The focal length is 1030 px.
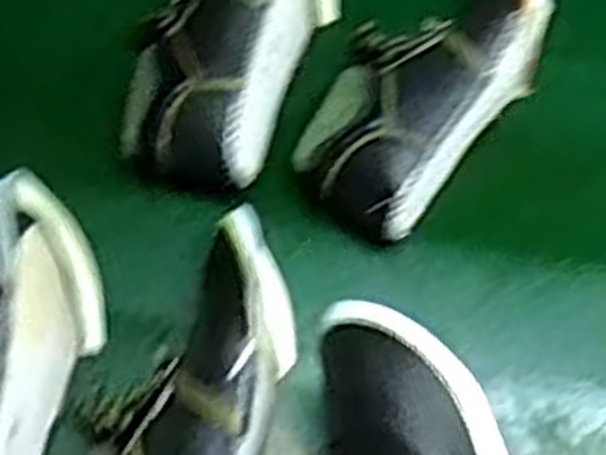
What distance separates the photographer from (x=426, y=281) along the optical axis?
0.814 meters

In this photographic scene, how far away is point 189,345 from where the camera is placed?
27.71 inches

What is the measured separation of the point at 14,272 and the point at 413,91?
0.323 metres

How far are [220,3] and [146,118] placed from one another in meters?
0.110

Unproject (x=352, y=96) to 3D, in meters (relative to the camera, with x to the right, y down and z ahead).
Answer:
(0.040, -0.106, 0.834)

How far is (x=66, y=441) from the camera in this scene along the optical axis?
74.4cm

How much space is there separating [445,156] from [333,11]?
20.3 centimetres

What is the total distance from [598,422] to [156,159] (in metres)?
0.391

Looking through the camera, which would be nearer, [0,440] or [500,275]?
[0,440]

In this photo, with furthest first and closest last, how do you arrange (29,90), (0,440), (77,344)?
1. (29,90)
2. (77,344)
3. (0,440)

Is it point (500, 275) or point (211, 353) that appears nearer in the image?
point (211, 353)

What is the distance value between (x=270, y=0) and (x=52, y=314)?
0.304 m

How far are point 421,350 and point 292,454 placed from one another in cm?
19.6

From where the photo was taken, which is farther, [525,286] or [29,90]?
[29,90]

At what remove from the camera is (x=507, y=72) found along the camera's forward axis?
2.689ft

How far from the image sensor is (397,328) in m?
0.628

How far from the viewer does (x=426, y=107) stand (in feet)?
2.564

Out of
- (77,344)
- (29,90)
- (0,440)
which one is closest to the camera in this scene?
(0,440)

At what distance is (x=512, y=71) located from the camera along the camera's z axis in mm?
824

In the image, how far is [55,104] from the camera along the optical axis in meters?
1.021

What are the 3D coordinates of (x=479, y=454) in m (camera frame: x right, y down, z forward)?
(0.102, 0.132, 0.596)

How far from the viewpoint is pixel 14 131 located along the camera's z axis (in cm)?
101.3

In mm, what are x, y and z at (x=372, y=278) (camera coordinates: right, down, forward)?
(55, 40, 812)
